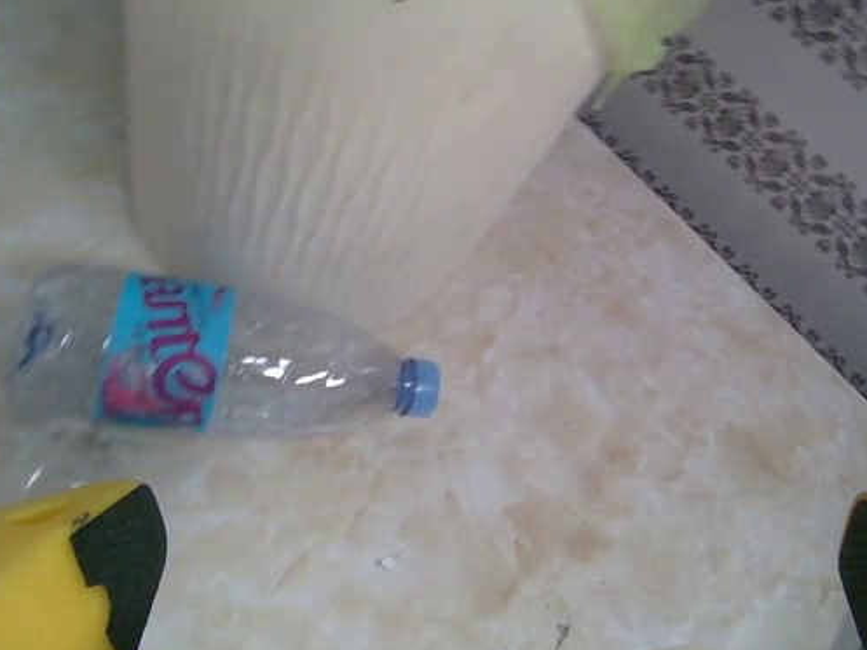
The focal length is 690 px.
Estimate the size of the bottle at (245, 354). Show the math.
Real size ~ 19.4 cm
Opposite edges: (18, 342), (436, 365)
Size in the image = sqrt((436 - 18)**2 + (365 - 342)**2) = 419 px
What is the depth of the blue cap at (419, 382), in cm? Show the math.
Real size ~ 3.1 cm
Opposite edges: (415, 417), (422, 360)
Size in the image = sqrt((422 - 415)**2 + (417 - 360)**2) = 57 px
Distance from the camera = focal length * real size / size in the image = 690 * 3.1 / 57 = 37.5 cm
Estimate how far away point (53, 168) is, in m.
0.407
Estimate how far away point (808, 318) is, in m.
0.695
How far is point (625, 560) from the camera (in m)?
0.403
